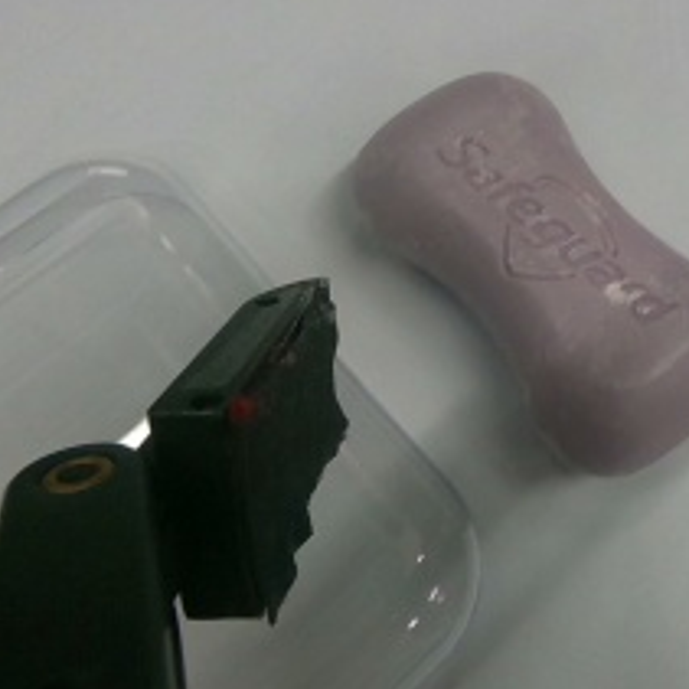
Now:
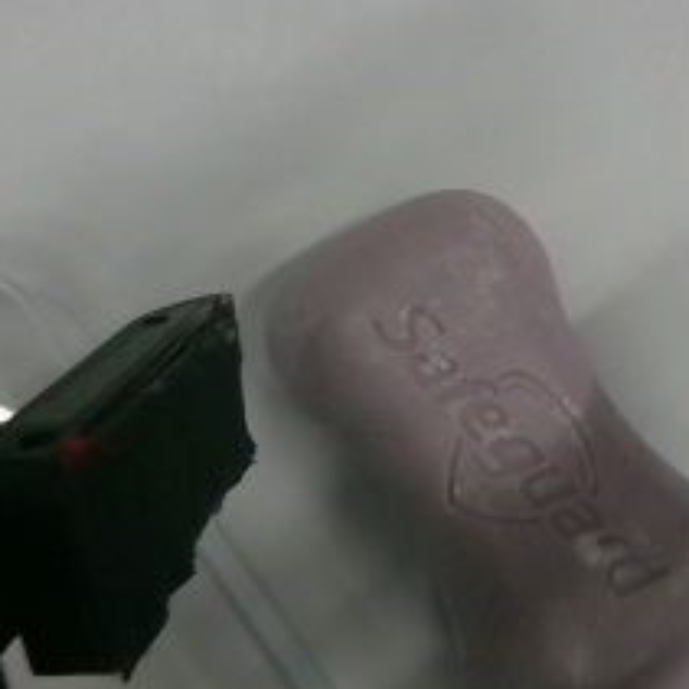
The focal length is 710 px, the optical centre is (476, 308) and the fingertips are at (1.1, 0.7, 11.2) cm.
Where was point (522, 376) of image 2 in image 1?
[550, 179]
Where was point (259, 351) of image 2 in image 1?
[349, 193]
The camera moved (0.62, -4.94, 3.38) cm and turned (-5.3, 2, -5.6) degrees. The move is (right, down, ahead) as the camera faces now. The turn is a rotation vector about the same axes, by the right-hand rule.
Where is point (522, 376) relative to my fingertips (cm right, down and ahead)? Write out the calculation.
In image 1: (550, 179)
Lens distortion: small
Corrected for the turn = (550, 179) rotated by (5.3, -2, 5.6) degrees = (542, 117)
Shift in y = 117 - 376 = -259 px
Pixels from centre = 117 - 308 = -191 px
Depth = (focal length × move down - pixels from centre × move ahead) / shift = (710 × (-4.94) - (-191) × 3.38) / (-259) = (-3507.4 - (-645.58)) / (-259) = -2861.82 / (-259) = 11.0 cm
Right of the camera = (x - centre x) × depth / focal length = (522 - 476) × 11.0 / 710 = 0.7 cm
Down from the camera = (y - centre y) × depth / focal length = (376 - 308) × 11.0 / 710 = 1.1 cm
From the fingertips = (right, down, depth) - fingertips = (0.7, 1.1, 11.0) - (1.1, 0.7, 11.2) = (-0.4, 0.4, -0.2) cm
Between the fingers? yes
